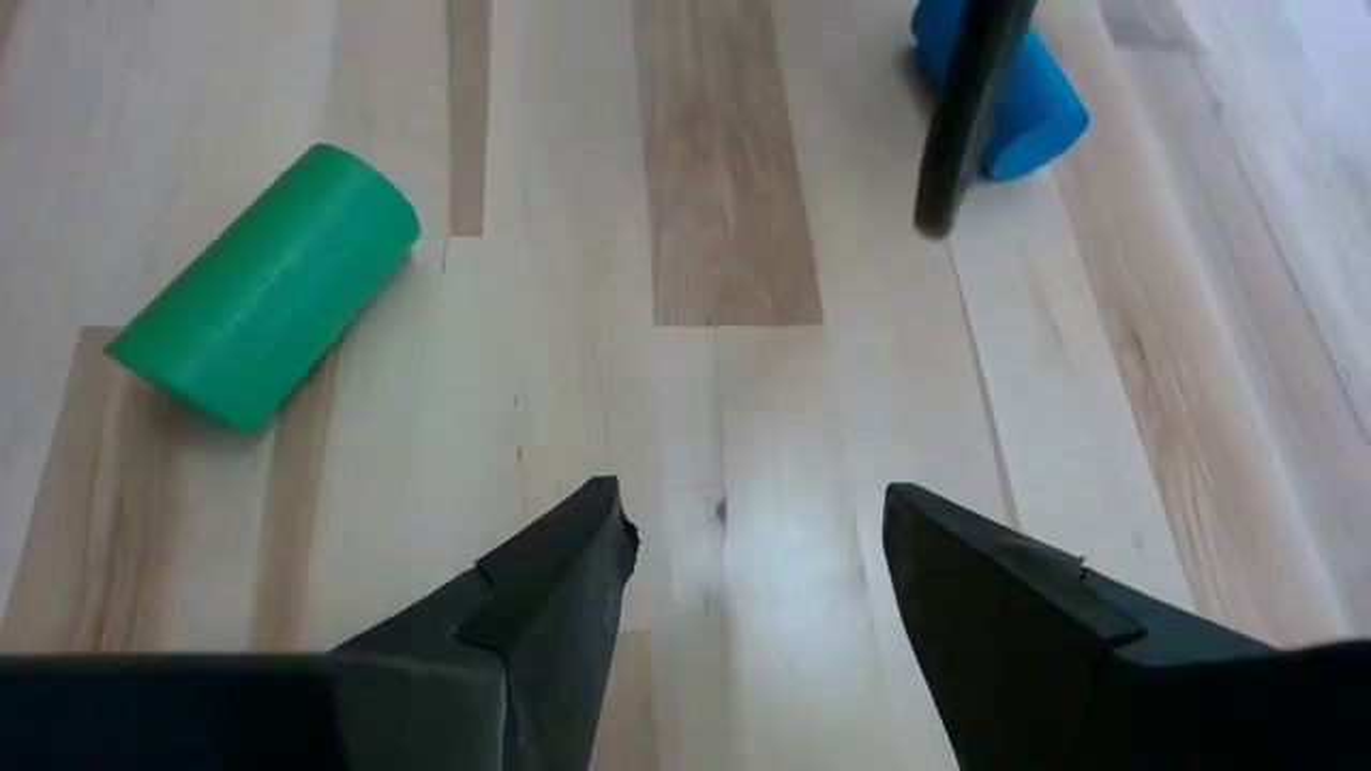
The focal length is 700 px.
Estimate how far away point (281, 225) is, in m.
0.14
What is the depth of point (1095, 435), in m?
0.19
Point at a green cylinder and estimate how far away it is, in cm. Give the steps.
Pixel: (240, 324)
Opposite edges: (175, 395), (389, 182)
Span in the image = sqrt((389 - 175)^2 + (395 - 182)^2) = 302 px
Actual span ≈ 6.1 cm
Distance = focal length * actual span / span in the image = 700 * 6.1 / 302 = 14.1 cm
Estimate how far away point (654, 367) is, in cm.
17.6
